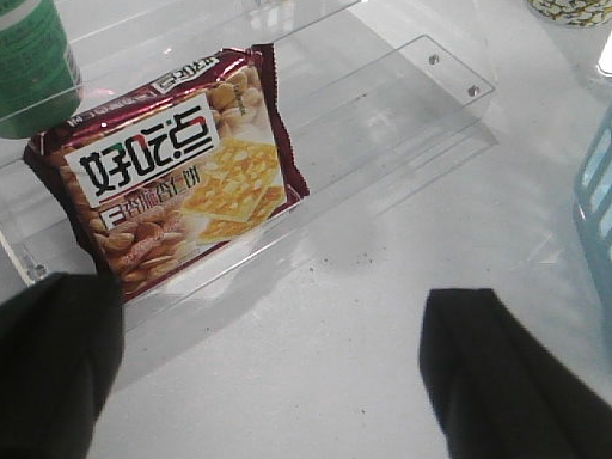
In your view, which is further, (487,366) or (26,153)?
(26,153)

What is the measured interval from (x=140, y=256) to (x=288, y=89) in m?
0.214

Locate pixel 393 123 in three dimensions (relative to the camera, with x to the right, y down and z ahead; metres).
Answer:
(0.071, -0.085, 0.470)

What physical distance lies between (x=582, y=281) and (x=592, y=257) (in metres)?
0.017

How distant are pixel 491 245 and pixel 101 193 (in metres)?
0.261

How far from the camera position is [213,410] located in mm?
348

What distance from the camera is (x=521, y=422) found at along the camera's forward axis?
78 mm

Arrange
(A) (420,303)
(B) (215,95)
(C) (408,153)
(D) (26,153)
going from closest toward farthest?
(D) (26,153) < (B) (215,95) < (A) (420,303) < (C) (408,153)

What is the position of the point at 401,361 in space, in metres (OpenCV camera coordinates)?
(0.057, 0.080, 0.367)

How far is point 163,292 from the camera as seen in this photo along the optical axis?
15.17 inches

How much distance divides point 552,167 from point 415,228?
4.80 inches

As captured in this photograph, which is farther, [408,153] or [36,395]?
[408,153]

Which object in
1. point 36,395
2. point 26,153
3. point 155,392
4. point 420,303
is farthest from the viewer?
point 420,303

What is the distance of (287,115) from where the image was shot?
1.548 ft

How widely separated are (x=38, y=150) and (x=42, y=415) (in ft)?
0.807

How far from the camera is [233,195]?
36.1 centimetres

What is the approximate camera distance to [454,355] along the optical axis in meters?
0.094

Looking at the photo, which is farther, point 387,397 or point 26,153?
point 387,397

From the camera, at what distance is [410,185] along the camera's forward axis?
438mm

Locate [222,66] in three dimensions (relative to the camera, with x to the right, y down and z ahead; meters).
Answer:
(-0.046, -0.091, 0.320)

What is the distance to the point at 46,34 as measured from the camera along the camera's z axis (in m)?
0.285

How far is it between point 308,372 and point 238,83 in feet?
0.579

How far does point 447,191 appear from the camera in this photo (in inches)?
17.14
